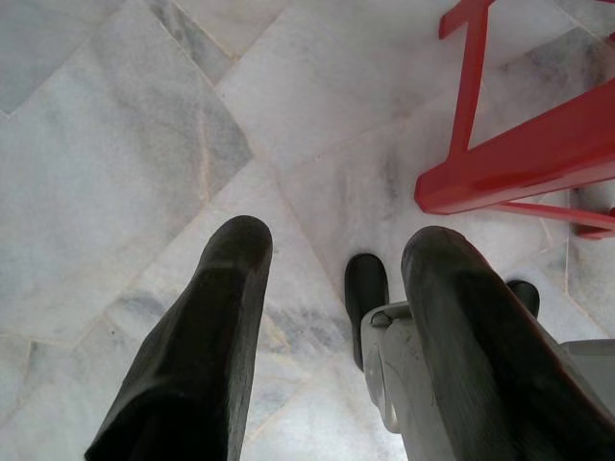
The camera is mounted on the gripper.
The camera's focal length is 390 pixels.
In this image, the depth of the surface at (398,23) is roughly 67.4cm.
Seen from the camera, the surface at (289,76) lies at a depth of 67.1cm.
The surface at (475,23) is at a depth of 55.1cm.
